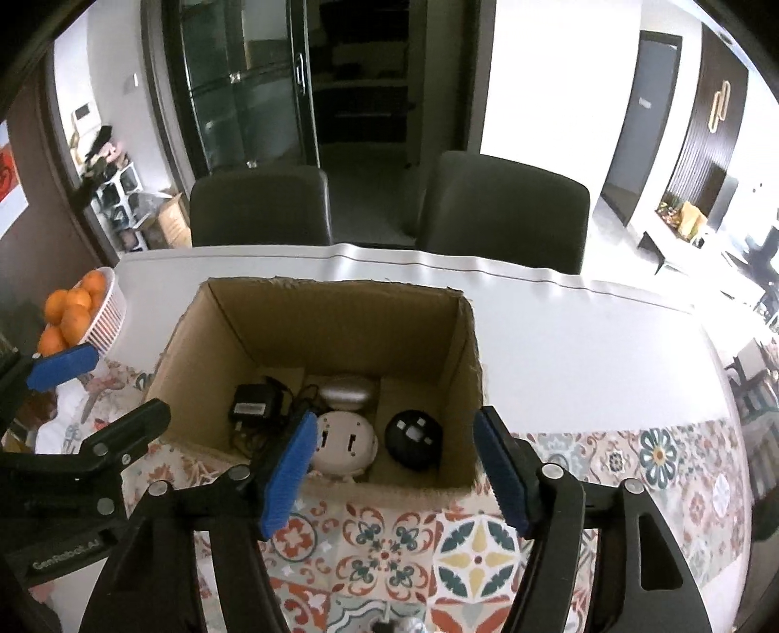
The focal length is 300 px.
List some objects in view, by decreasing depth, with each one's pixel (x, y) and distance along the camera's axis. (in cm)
- cardboard box: [176, 230]; 134.5 cm
- black chair: [491, 207]; 58.6 cm
- black chair: [271, 204]; 51.5 cm
- silver computer mouse: [343, 393]; 30.1 cm
- black power adapter: [258, 405]; 28.1 cm
- cardboard box: [418, 344]; 27.8 cm
- black round device: [413, 438]; 27.0 cm
- white round device: [347, 445]; 26.2 cm

